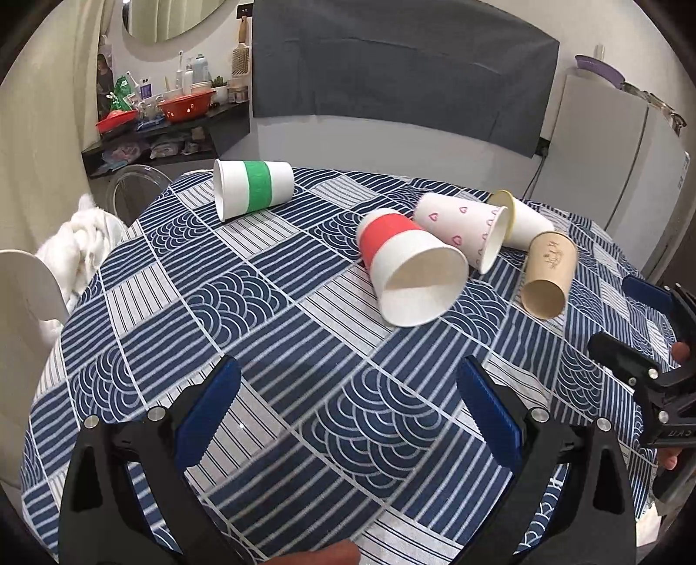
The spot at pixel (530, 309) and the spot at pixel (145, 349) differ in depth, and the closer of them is the spot at pixel (145, 349).
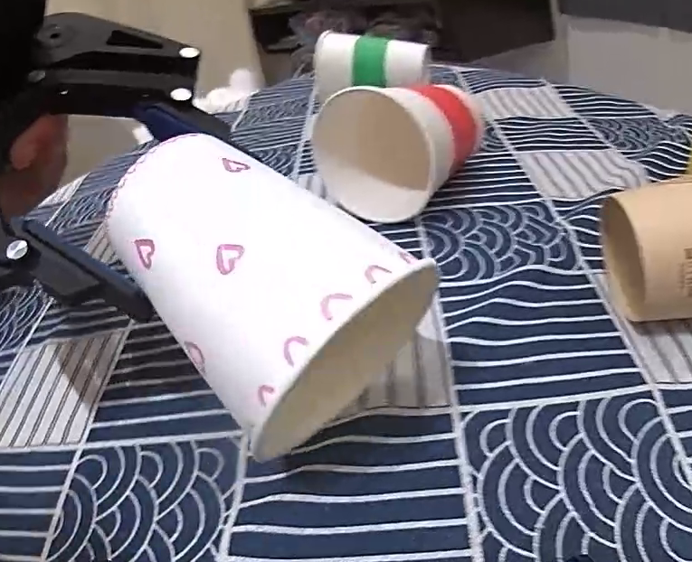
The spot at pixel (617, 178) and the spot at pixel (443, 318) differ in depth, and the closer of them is the spot at pixel (443, 318).
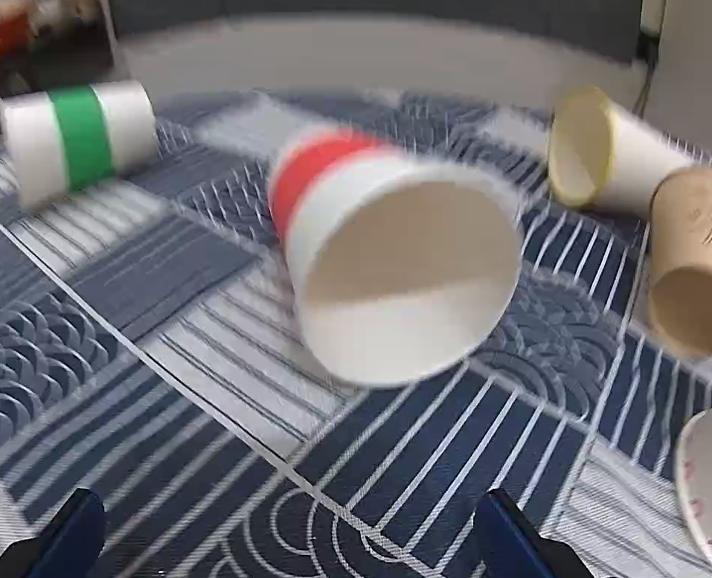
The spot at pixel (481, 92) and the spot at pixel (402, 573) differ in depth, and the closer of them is the spot at pixel (402, 573).
